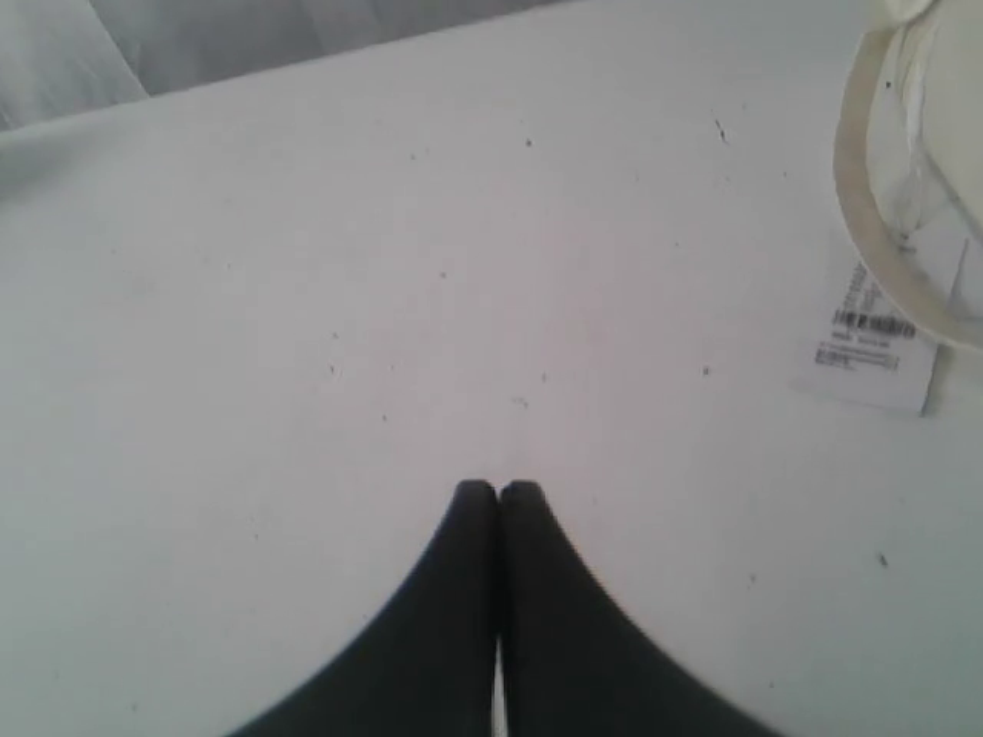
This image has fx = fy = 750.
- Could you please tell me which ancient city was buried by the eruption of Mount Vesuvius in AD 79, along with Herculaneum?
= Pompeii
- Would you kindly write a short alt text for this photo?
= Dark gripper fingers point across a pale, speckled surface, with a cream-rimmed object and a printed label at the right.
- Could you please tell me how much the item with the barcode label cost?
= I'm afraid the photo doesn't show what it cost.
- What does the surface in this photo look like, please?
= Flat and whitish, with small dark specks
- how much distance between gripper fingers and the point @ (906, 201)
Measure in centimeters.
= 26.9
